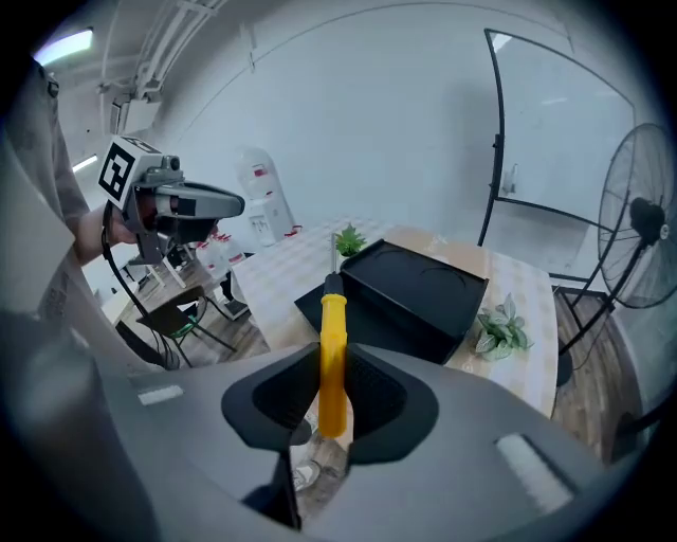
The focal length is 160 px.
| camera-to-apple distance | no apple in view |
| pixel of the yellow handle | (331, 361) |
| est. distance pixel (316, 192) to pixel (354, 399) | 50 inches |
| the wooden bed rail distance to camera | can't see any wooden bed rail |
